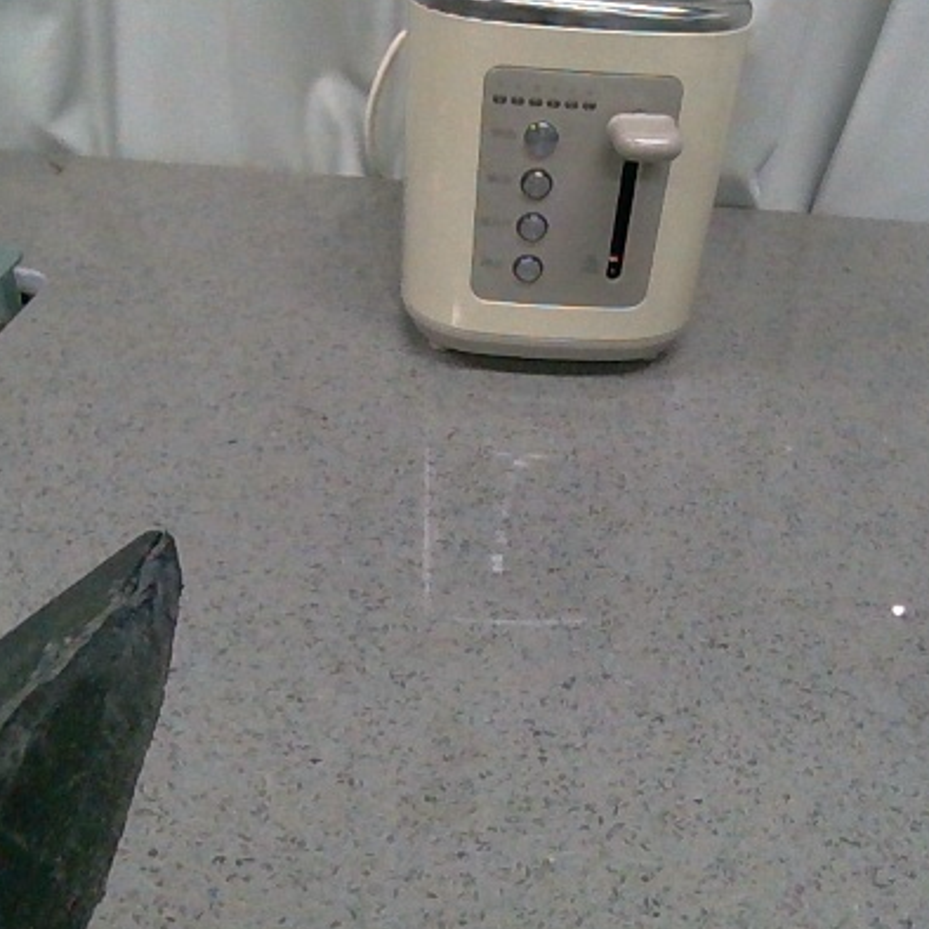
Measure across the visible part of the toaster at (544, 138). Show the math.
Physical size ≈ 14.5 cm
Edges: (405, 129), (723, 150)
Size in the image = √((723 - 405)² + (150 - 129)²) = 319 px
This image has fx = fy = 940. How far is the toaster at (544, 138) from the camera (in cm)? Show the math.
Distance = focal length × physical size / size in the image = 940 × 14.5 / 319 = 42.7 cm
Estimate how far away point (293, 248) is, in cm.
60.0
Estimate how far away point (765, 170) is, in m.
0.693
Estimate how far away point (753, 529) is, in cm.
39.9
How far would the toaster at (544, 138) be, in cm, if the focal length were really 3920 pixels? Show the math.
Distance = focal length × physical size / size in the image = 3920 × 14.5 / 319 = 178.2 cm
